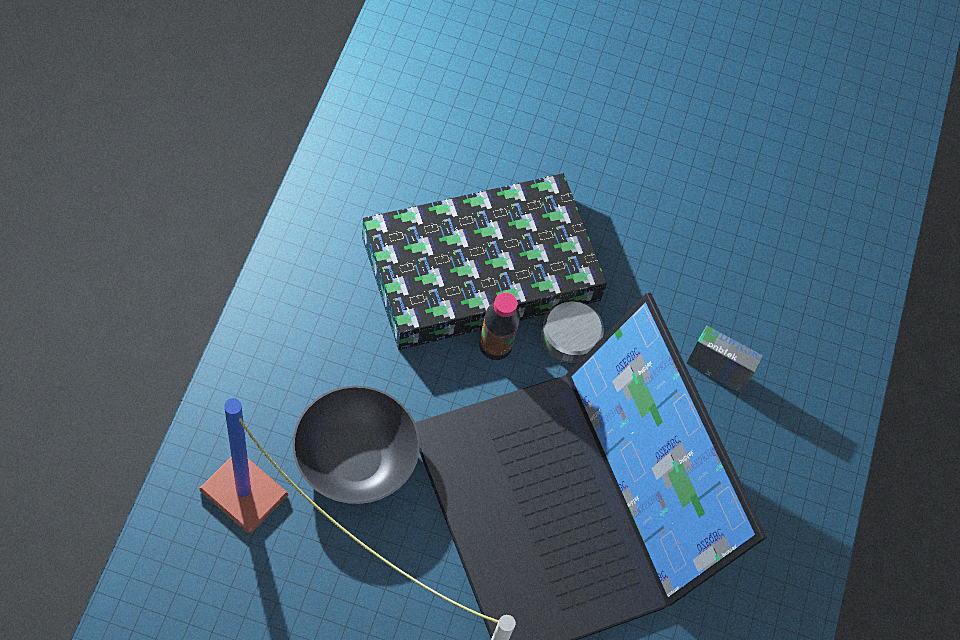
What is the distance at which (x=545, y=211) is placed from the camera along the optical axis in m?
2.119

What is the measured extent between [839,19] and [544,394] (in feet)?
2.777

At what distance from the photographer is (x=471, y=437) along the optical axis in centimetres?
199.9

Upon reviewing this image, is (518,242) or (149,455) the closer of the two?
(518,242)

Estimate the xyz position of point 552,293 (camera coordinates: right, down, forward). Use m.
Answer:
(0.100, -0.037, 2.060)

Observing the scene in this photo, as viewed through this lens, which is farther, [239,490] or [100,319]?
[100,319]

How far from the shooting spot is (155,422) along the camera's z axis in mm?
2838

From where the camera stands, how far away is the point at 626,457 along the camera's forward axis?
6.435 feet

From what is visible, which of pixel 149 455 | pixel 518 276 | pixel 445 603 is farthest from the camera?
pixel 149 455

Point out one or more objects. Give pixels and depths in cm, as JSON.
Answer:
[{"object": "bottle", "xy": [499, 327], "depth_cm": 198.4}]

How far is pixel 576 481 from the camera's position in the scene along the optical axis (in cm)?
198.4

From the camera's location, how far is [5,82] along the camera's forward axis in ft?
10.329

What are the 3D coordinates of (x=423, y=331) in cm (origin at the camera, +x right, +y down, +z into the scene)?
(-7.7, 1.6, 203.0)

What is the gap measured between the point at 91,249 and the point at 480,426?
1.287m

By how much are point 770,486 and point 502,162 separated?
0.616 metres

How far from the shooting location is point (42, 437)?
2.803 metres

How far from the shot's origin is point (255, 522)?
6.279 ft

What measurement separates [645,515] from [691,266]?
16.25 inches
